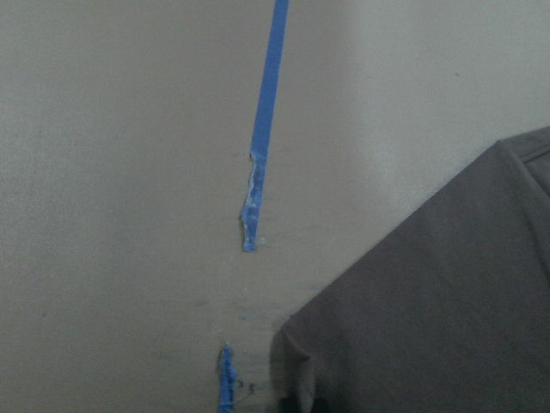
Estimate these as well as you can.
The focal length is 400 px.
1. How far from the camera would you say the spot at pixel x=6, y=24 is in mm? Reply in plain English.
272 mm from the camera.
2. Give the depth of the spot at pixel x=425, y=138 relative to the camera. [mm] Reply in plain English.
234 mm, roughly.
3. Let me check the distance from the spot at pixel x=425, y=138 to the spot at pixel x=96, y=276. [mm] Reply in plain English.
Approximately 192 mm.
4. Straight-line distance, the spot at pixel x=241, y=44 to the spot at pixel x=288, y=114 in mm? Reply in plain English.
Close to 69 mm.
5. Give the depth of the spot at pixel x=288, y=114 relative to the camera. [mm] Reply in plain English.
Maybe 240 mm.
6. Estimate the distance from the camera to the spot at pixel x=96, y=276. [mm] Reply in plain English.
Somewhere near 184 mm.
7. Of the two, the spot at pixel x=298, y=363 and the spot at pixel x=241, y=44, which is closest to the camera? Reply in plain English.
Going with the spot at pixel x=298, y=363.
